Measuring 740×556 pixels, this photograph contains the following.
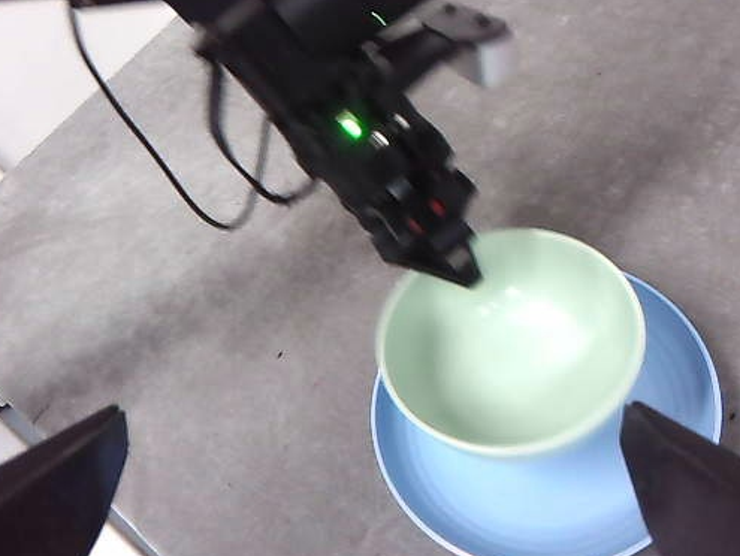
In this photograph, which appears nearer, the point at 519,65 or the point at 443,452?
the point at 443,452

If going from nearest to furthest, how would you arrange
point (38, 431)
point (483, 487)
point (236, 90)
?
point (483, 487) → point (38, 431) → point (236, 90)

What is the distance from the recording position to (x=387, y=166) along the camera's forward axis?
31.5 centimetres

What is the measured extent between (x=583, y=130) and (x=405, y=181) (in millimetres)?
270

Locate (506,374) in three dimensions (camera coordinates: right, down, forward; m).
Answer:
(0.076, 0.054, 0.379)

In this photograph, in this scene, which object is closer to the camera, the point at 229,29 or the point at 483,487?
the point at 229,29

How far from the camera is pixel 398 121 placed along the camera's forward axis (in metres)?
0.312

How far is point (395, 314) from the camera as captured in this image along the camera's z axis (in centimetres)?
38.0

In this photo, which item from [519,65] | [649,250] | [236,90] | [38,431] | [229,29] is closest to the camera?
[229,29]

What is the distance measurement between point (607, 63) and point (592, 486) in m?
0.360

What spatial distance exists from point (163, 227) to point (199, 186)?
0.178 feet

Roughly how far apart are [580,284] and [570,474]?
0.111 metres

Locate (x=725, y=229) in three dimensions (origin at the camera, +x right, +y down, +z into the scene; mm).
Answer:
(234, -32, 444)

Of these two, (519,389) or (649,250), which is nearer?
(519,389)

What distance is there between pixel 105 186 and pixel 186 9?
473mm

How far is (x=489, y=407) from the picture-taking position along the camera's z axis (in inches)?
14.62

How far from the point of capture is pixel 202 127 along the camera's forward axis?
2.333ft

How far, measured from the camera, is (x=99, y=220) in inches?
26.55

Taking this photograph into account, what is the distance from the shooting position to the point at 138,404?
0.524m

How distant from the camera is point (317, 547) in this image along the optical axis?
415 millimetres

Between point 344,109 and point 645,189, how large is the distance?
0.277 m

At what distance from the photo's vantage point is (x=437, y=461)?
0.413m

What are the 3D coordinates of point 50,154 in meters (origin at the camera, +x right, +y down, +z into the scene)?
(-0.367, -0.142, 0.777)
